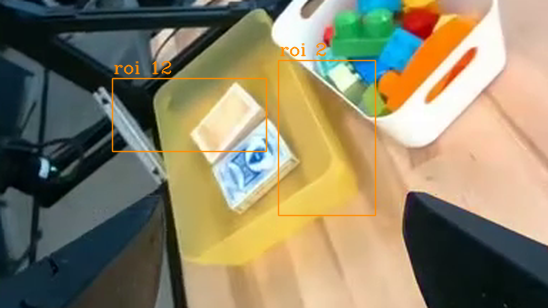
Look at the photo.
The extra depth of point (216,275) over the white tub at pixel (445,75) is 14 cm.
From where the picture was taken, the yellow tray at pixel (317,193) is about 42 cm away.
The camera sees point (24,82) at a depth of 331 cm.
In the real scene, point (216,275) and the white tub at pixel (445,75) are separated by 31 cm, point to point.
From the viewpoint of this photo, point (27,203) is 271 cm away.
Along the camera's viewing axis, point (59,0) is 178 cm out.
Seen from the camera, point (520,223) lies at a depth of 36 cm.
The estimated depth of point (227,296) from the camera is 49 cm.
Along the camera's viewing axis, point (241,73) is 60 cm out.
